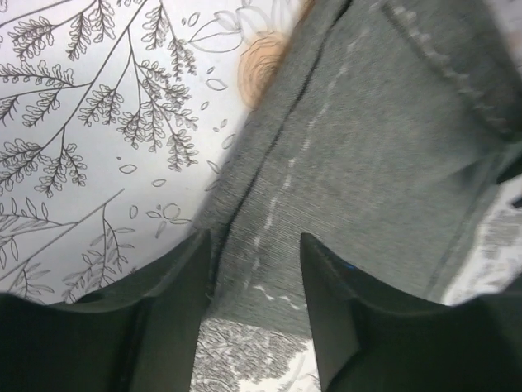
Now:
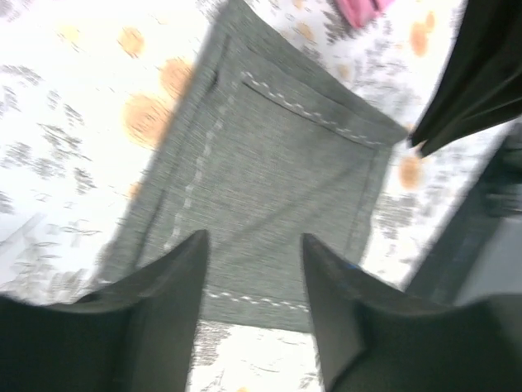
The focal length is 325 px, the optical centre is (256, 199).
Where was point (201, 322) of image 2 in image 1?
[278, 334]
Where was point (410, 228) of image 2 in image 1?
[512, 248]
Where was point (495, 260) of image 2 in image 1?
out of view
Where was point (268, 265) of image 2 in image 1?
hidden
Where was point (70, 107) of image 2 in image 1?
[182, 45]
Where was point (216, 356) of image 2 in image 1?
[286, 369]
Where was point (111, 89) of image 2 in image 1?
[236, 24]
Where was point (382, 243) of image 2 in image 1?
[480, 262]
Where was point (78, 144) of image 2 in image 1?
[183, 101]
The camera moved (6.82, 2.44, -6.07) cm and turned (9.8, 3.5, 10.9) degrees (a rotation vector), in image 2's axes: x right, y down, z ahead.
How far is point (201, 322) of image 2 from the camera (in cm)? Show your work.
Match in image 1: (278, 334)
Lens distortion: small
With the camera's turn undone = (278, 334) rotated by (-9.8, -3.5, -10.9) degrees = (292, 398)
Shift in x = 292 − 201 = 91 px
Pixels from centre = 292 − 256 = 36 px
Depth = (focal length × move right − pixels from centre × move ahead) ÷ shift = (325 × 6.82 − 36 × (-6.07)) ÷ 91 = (2216.5 − (-218.52)) ÷ 91 = 2435.02 ÷ 91 = 26.8 cm
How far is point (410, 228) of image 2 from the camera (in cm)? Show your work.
Match in image 1: (512, 248)
Lens distortion: small
With the camera's turn undone = (512, 248) rotated by (-9.8, -3.5, -10.9) degrees = (497, 255)
Shift in x = 497 − 410 = 87 px
Pixels from centre = 497 − 256 = 241 px
Depth = (focal length × move right − pixels from centre × move ahead) ÷ shift = (325 × 6.82 − 241 × (-6.07)) ÷ 87 = (2216.5 − (-1462.87)) ÷ 87 = 3679.37 ÷ 87 = 42.3 cm
